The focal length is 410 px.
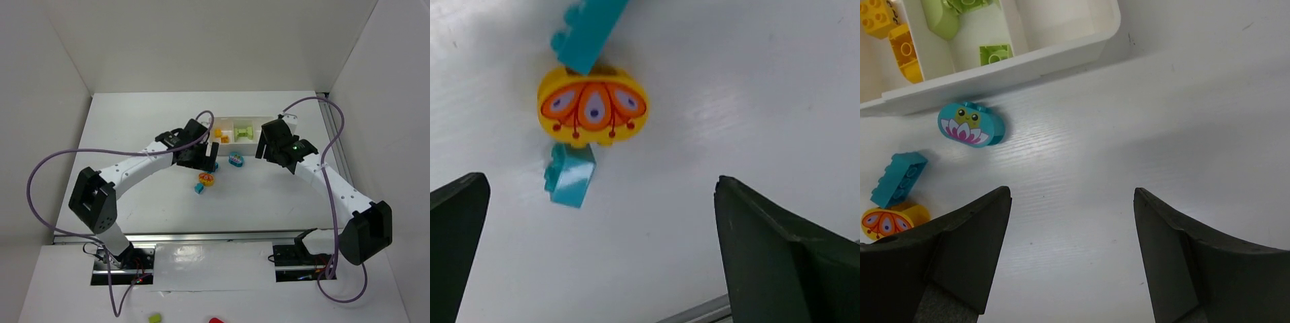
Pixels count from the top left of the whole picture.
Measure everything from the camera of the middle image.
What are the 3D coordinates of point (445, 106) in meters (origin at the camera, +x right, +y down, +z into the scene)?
(-0.118, -0.033, 0.229)

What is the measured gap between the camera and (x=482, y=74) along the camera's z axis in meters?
0.227

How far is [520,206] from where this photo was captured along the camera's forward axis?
0.267m

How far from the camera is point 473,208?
13.5 centimetres

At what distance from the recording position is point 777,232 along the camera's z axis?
0.302 feet

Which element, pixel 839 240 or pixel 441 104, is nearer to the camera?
pixel 839 240

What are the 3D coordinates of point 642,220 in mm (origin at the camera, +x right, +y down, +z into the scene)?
(-2, 43, 297)

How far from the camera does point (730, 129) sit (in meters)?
0.284

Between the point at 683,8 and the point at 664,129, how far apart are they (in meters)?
0.077

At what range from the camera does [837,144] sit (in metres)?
0.313

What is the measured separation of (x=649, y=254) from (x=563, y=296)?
72 mm

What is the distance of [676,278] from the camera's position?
32.7 centimetres

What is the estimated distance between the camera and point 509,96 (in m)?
0.236

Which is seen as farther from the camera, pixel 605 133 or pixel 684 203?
pixel 684 203

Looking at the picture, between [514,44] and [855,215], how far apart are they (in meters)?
0.297

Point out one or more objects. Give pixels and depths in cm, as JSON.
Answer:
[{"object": "long cyan brick", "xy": [598, 11], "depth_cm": 20.2}]

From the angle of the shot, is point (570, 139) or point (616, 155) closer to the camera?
point (570, 139)

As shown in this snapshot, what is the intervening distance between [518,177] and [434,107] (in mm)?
67
